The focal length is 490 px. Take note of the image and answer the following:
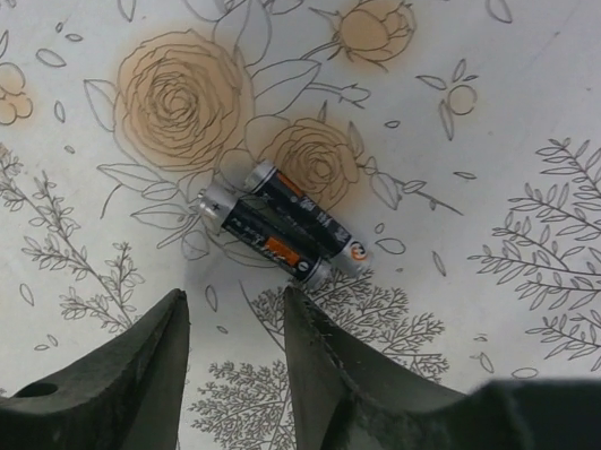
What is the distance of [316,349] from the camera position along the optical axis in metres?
0.096

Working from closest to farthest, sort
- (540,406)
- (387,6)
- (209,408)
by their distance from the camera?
(540,406) < (387,6) < (209,408)

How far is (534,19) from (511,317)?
0.272 feet

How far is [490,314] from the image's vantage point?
15.5cm

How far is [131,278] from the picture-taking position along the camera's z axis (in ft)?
0.493

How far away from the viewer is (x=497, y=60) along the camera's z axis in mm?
136

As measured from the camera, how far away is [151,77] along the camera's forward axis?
0.135 meters

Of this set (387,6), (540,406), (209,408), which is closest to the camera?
(540,406)

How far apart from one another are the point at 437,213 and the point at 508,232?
0.83 inches

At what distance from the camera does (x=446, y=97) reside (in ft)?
0.453

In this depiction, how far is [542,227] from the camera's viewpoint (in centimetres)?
14.8

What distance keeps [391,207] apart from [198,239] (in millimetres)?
58

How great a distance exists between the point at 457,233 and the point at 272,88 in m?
0.067

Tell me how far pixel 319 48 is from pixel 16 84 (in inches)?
3.46

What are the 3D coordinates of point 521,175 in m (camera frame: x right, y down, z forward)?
(0.060, -0.013, 0.144)

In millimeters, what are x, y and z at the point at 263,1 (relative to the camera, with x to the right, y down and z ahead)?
(-10, -59, 131)

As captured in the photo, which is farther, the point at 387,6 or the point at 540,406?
the point at 387,6

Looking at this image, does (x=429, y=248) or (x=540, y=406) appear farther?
(x=429, y=248)

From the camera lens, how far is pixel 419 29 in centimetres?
13.3

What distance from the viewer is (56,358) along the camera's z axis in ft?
0.517

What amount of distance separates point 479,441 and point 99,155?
13.1 cm

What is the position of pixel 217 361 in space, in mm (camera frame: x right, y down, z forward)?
(-27, 45, 158)
